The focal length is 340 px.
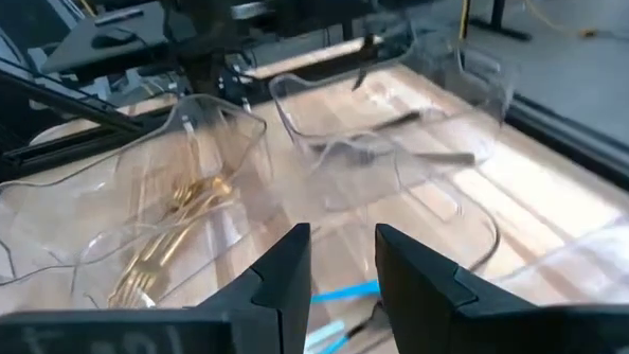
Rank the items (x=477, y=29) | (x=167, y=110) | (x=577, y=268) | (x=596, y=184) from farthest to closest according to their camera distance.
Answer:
(x=477, y=29), (x=167, y=110), (x=596, y=184), (x=577, y=268)

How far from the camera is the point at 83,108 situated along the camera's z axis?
0.547 metres

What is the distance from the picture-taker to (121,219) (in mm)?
437

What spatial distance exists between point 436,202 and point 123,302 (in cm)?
33.5

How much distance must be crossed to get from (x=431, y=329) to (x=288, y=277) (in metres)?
0.030

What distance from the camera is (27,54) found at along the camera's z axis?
5.806 feet

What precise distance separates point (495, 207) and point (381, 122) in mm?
216

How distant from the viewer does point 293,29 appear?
1.031ft

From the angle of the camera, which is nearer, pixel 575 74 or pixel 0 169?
pixel 0 169

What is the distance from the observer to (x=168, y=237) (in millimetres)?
392

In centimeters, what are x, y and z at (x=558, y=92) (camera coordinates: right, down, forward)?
(152.9, -52.8, 212.8)

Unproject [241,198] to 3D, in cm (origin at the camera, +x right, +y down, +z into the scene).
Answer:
(-9.0, 2.7, 42.8)

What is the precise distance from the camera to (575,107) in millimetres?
1974

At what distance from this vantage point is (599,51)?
8.033 ft

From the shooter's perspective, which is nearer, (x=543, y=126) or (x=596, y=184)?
(x=596, y=184)

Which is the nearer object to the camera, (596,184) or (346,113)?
(596,184)

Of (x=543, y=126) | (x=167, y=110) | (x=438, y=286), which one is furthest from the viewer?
(x=167, y=110)

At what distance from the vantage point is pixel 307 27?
31.4 cm

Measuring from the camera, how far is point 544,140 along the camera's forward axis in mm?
408

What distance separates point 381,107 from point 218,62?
28.2 cm

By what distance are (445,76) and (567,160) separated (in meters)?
0.222

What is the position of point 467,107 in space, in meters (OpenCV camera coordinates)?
(0.225, -0.102, 0.502)

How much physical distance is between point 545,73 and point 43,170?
2.774 meters
